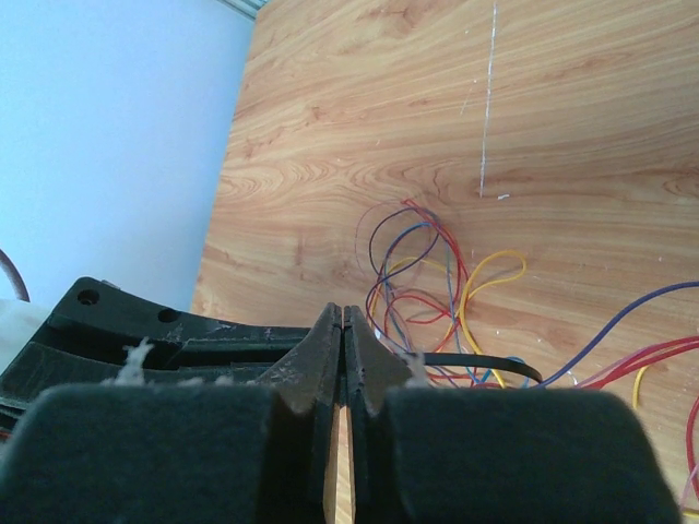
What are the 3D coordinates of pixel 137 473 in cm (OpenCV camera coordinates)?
(-1.5, 1.5, 3.0)

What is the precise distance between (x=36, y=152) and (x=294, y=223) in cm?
43.7

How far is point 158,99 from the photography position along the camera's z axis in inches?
28.76

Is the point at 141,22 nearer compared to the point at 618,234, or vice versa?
the point at 618,234

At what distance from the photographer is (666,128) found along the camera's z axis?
23.7cm

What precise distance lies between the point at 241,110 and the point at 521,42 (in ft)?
1.75

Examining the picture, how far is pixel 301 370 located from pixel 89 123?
2.464 feet

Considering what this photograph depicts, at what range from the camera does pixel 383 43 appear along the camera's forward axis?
457 millimetres

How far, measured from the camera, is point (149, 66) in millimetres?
716

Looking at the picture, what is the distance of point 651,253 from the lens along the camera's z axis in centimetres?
23.1

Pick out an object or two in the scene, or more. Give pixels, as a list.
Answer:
- thin black plastic zip tie (481, 361)

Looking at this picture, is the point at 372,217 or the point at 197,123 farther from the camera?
the point at 197,123

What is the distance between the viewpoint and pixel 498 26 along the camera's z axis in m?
0.34

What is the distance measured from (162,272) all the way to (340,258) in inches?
18.00

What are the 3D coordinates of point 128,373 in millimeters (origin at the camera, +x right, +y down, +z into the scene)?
(-79, 41, 152)

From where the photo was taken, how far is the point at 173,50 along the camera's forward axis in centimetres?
73.5

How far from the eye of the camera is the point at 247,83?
74.6 cm

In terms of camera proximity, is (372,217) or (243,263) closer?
(372,217)
